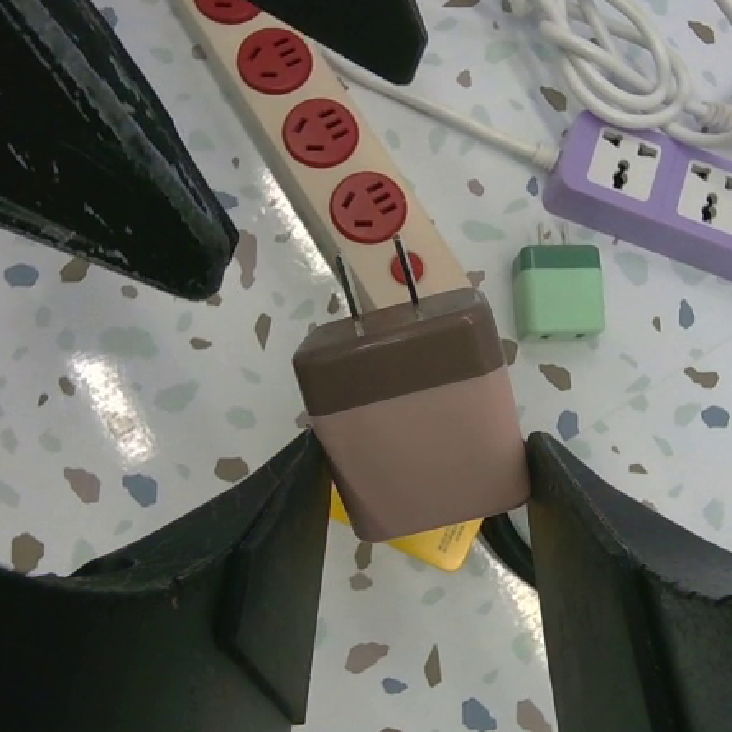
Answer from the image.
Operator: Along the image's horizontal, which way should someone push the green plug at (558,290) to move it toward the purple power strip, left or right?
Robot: right
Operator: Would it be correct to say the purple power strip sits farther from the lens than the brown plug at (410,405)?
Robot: yes
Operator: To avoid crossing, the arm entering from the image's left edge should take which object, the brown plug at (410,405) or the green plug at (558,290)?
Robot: the brown plug
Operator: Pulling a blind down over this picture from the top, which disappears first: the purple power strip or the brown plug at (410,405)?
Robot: the purple power strip
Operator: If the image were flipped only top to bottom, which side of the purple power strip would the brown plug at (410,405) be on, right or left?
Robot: left
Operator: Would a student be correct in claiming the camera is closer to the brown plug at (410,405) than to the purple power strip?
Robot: yes
